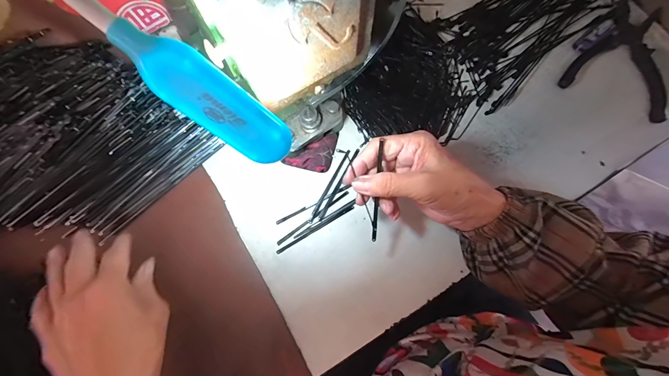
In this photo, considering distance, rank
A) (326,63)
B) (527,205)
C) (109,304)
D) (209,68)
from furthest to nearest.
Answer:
(527,205) → (109,304) → (326,63) → (209,68)

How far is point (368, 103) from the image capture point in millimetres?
381

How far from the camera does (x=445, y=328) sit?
0.392m

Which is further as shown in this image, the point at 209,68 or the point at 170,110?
the point at 170,110

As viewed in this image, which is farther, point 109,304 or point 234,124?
point 109,304

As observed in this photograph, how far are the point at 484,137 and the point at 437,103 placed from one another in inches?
2.78

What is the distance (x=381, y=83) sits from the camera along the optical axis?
0.383 m

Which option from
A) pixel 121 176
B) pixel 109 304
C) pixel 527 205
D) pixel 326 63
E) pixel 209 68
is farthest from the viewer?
pixel 121 176

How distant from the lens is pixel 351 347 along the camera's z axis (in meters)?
0.312

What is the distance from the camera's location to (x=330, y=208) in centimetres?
34.8

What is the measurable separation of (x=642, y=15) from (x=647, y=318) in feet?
1.436

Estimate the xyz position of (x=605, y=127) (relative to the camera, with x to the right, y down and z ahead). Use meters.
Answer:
(0.341, -0.076, 0.378)

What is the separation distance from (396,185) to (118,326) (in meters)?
0.248

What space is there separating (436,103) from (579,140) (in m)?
0.183

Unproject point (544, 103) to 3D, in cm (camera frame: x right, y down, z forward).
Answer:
(27.2, -11.0, 38.7)

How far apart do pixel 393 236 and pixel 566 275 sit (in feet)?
0.518

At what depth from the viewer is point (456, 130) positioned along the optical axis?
37.5 centimetres

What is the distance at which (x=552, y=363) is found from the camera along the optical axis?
0.773 feet

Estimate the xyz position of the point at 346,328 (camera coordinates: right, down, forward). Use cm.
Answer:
(1.3, 14.9, 31.8)

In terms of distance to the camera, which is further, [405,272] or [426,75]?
[426,75]

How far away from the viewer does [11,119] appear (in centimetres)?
34.1

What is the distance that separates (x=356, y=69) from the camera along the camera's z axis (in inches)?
10.77

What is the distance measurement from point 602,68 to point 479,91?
0.163 meters
